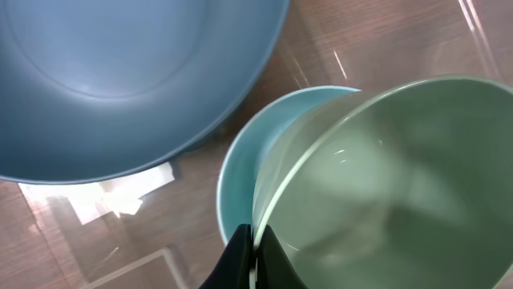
The arm's lateral step to align the jaws with the white label at pixel column 117, row 192 is ten centimetres left.
With the gripper as reference, the green bowl at pixel column 385, row 185 sits to the right.
To bring the tool in line with the large blue bowl at pixel column 120, row 72, nudge it left.
Seen from the camera, the green bowl at pixel column 385, row 185 lies at a depth of fourteen centimetres.
Counting only the direction the gripper points, the white label at pixel column 117, row 192 is ahead of the jaw tips by eight centimetres.
Measured from the camera, the large blue bowl at pixel column 120, row 72 is sixteen centimetres away.
